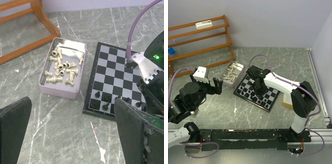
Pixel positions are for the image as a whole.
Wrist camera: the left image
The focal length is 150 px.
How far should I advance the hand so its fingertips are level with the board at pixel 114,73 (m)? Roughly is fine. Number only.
0.26

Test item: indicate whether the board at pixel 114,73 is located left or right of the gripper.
right

